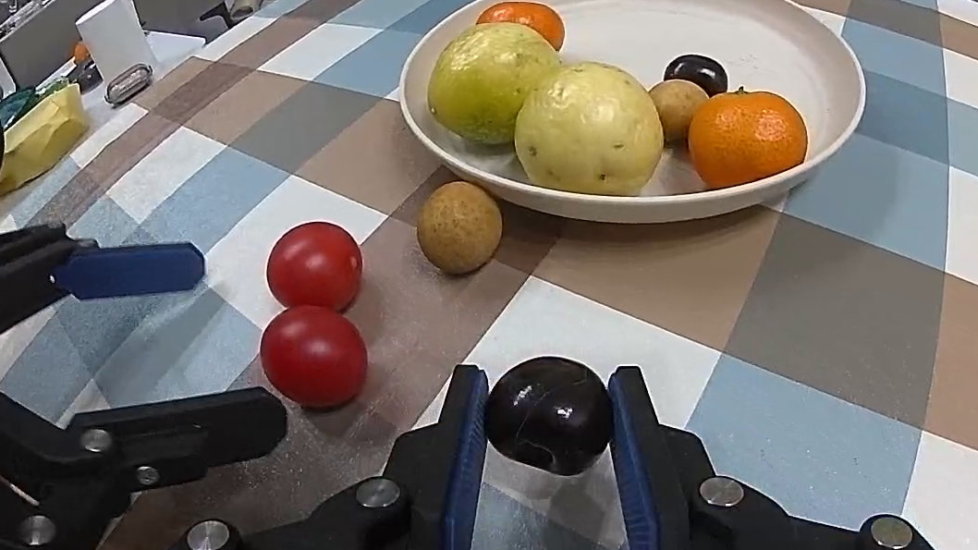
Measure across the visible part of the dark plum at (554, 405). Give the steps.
Physical size ≈ 2.4 cm
Edge pixels: (533, 466), (570, 360)
Size in pixels = sqrt((570 - 533)^2 + (466 - 360)^2) = 112 px
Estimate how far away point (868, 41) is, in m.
0.27
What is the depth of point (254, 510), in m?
0.13
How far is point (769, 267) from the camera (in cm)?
17.3
